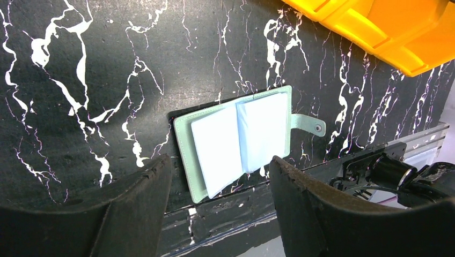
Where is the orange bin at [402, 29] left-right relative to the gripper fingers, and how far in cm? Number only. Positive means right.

+21.6

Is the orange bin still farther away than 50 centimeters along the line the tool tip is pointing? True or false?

False

